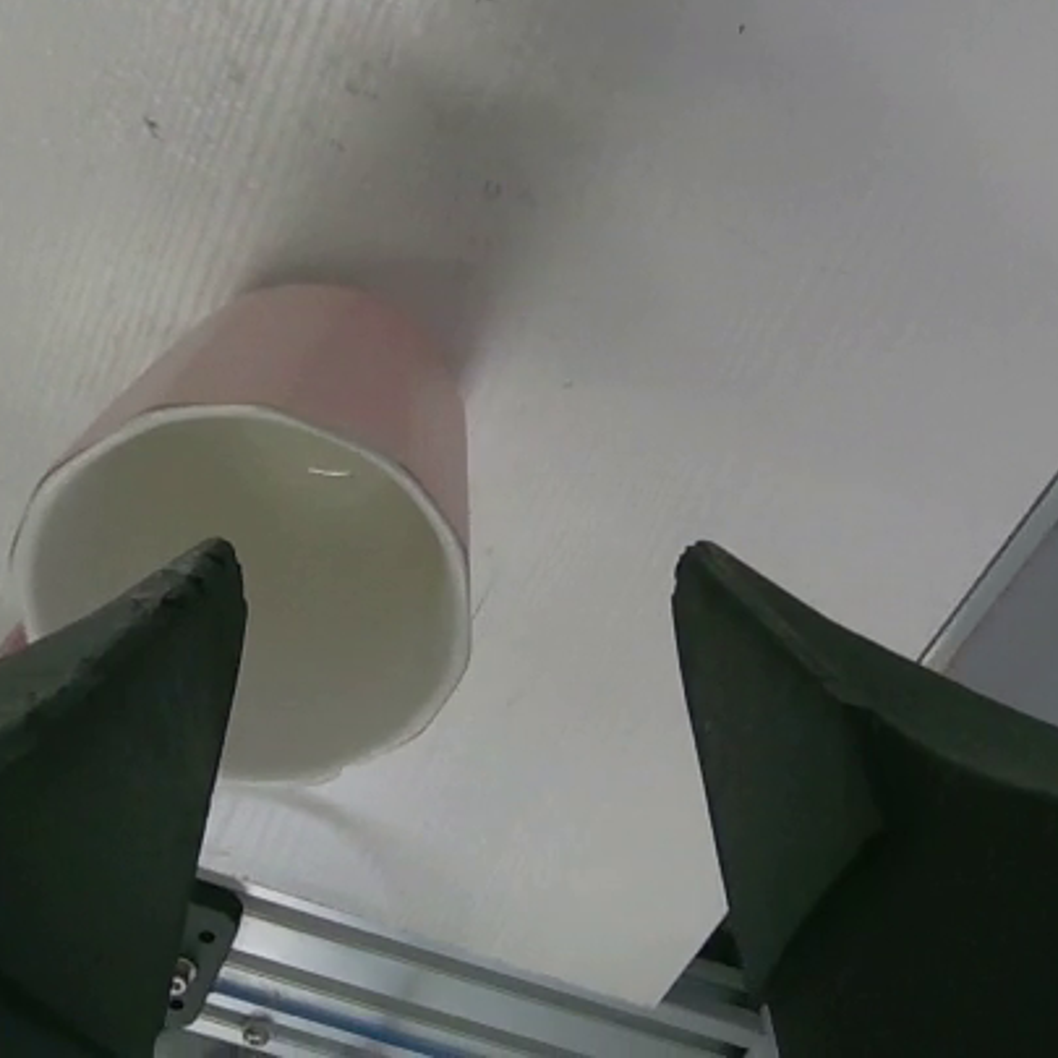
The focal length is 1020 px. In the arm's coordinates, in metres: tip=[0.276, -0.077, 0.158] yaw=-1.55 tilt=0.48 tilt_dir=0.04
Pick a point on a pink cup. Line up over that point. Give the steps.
Pink cup: at (312, 367)
Going straight down, the gripper lands at: (467, 307)
Gap right in the image ~ -0.029 m
Gap up in the image ~ 0.011 m (measured in the arm's xy plane; from this camera angle, the point appears below the landing spot)
Image right, in the arm's axes = (cos(yaw), sin(yaw)) = (cos(-1.55), sin(-1.55)) = (0.021, -1.000)
Image up, in the arm's axes = (-sin(yaw), cos(yaw)) = (1.000, 0.021)
Move = gap right * image right + gap up * image up = -0.029 * (0.021, -1.000) + 0.011 * (1.000, 0.021) = (0.010, 0.029) m
Goal = tip + move = (0.276, -0.077) + (0.010, 0.029) = (0.286, -0.048) m
Length of the move = sqrt(0.010**2 + 0.029**2) = 0.031 m
Lined up to begin with (within 0.02 m)? 0.031 >= 0.02, so no
